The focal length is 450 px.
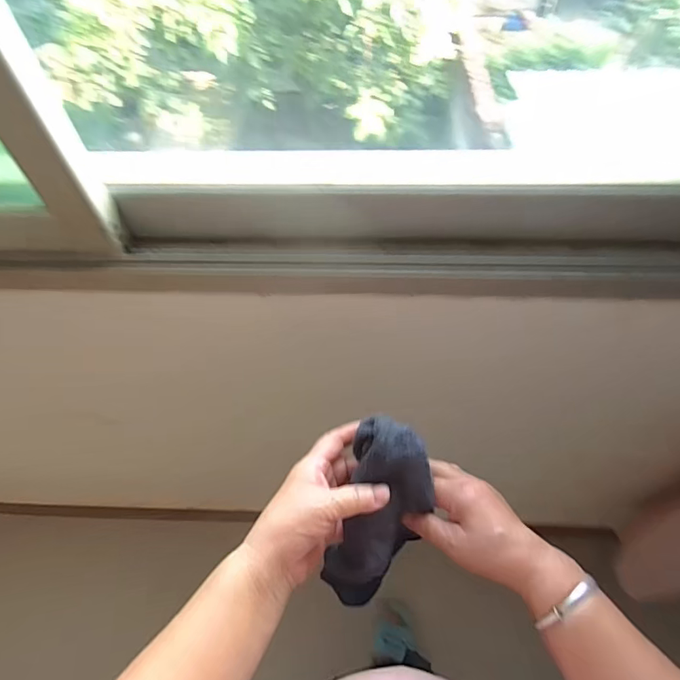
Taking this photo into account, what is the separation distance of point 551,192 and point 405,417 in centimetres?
68.7

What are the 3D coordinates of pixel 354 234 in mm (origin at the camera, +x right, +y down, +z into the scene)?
(30, -229, 976)

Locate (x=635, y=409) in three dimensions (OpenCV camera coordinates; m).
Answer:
(0.554, 0.131, 0.845)

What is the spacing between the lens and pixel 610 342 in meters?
0.814

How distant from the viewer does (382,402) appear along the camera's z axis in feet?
4.076

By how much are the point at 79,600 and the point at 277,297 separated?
1.221 m

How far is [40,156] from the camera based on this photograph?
0.362m

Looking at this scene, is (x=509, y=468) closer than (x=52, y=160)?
No

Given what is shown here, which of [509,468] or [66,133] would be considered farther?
[509,468]

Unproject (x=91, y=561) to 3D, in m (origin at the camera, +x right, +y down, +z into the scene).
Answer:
(-0.861, 0.768, 1.564)

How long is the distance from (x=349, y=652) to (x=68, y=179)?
3.493 feet

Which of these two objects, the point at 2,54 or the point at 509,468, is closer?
the point at 2,54

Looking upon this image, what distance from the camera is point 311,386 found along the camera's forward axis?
157.0cm

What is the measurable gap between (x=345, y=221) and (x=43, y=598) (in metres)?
1.590

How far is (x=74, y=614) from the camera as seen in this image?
59.97 inches

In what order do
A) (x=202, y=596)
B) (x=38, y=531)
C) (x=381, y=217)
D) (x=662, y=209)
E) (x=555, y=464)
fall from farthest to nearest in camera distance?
(x=38, y=531) → (x=555, y=464) → (x=381, y=217) → (x=662, y=209) → (x=202, y=596)

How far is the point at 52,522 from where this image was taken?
156.9cm

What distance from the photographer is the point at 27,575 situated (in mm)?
1502

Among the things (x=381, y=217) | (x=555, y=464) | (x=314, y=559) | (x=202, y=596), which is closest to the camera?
(x=202, y=596)

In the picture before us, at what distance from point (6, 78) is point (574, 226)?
0.711 m

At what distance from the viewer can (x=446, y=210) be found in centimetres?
87.0

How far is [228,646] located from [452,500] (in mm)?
194

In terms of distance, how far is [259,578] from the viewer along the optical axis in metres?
0.307
